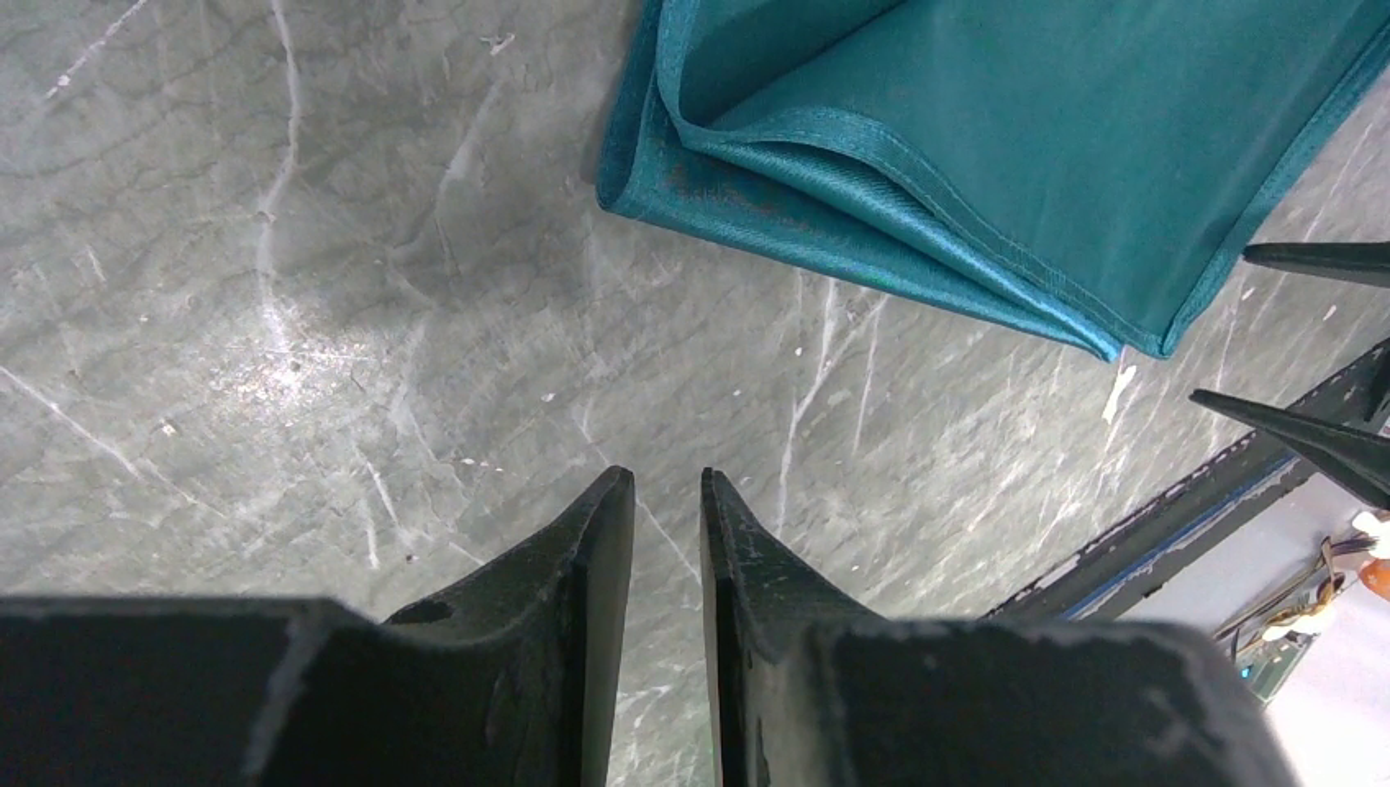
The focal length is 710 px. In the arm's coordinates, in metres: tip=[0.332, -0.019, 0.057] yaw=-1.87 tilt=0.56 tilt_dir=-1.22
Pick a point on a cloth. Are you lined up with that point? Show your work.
Cloth: pixel (1015, 159)
Going straight down, the gripper lands at: (587, 372)
Offset right in the picture ≈ 0.134 m
Offset up in the picture ≈ 0.043 m
Picture right, in the arm's axes = (cos(yaw), sin(yaw)) = (cos(-1.87), sin(-1.87)) = (-0.295, -0.956)
Picture up, in the arm's axes = (-sin(yaw), cos(yaw)) = (0.956, -0.295)
Move = offset right · picture right + offset up · picture up = 0.134 · (-0.295, -0.956) + 0.043 · (0.956, -0.295) = (0.002, -0.141) m
Goal = tip + move = (0.332, -0.019) + (0.002, -0.141) = (0.334, -0.160) m
Distance to move = √(0.002² + (-0.141)²) = 0.141 m
Lined up (within 0.02 m)? 0.141 ≥ 0.02, so no
